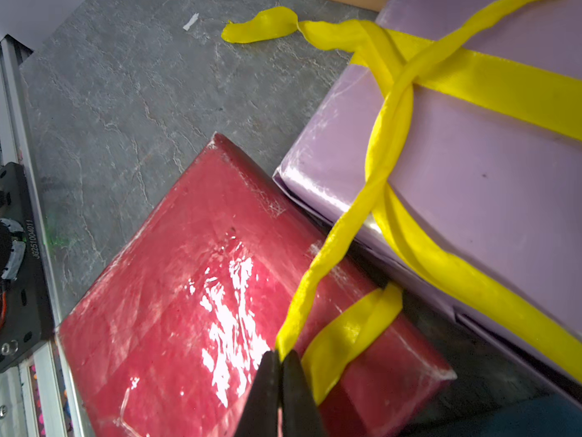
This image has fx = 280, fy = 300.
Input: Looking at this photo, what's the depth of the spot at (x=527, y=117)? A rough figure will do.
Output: 9 cm
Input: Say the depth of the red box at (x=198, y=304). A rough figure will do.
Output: 12 cm
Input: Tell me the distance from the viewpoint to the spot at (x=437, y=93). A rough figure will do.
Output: 11 cm
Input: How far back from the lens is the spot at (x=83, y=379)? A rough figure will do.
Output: 13 cm
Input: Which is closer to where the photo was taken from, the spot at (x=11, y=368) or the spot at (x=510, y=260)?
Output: the spot at (x=510, y=260)
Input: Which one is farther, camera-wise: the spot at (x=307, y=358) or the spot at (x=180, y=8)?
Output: the spot at (x=180, y=8)
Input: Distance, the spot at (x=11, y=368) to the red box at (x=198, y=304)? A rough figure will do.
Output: 27 cm
